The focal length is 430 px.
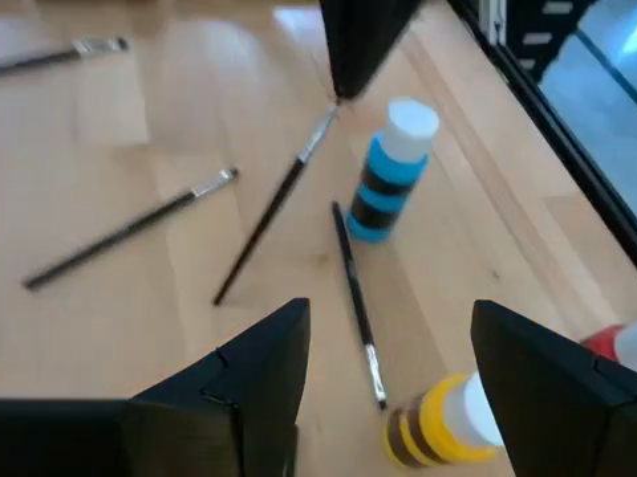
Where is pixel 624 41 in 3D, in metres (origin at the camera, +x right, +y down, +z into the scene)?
(1.642, -1.060, 2.179)

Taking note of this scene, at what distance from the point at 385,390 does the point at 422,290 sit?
0.231ft

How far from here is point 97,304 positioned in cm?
24.8

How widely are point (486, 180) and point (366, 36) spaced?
21.3 cm

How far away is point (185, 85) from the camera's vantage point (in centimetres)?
34.5

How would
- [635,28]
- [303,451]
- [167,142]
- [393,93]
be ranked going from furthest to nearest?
[635,28] > [393,93] > [167,142] > [303,451]

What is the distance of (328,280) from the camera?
273 millimetres

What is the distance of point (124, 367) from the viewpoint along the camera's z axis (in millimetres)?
232

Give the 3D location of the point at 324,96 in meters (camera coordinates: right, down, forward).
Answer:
(0.006, -0.120, 0.362)

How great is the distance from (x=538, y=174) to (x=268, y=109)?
0.230 metres

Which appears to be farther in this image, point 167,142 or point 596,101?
point 596,101

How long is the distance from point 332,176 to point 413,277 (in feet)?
0.313

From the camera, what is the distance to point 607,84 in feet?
6.390

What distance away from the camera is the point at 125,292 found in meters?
0.253

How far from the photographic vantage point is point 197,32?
0.381 metres

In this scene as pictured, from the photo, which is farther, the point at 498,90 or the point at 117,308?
the point at 498,90

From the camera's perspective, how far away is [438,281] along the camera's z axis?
0.930ft

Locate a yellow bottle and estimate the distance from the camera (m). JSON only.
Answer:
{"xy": [443, 418], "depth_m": 0.161}
